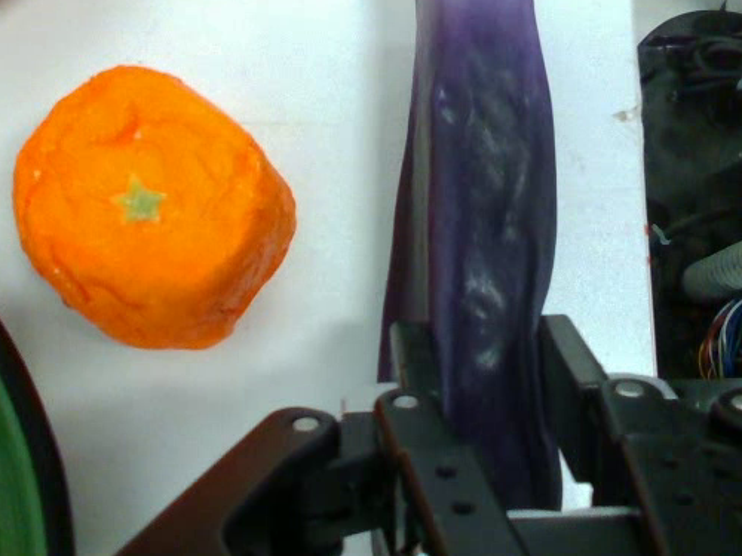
the small orange @ [153, 209] breadth	6 cm
point-to-point distance the small orange @ [153, 209]–the long purple eggplant @ [477, 208]	7 cm
the small orange @ [153, 209] depth value	18 cm
range to the long purple eggplant @ [477, 208]	18 cm
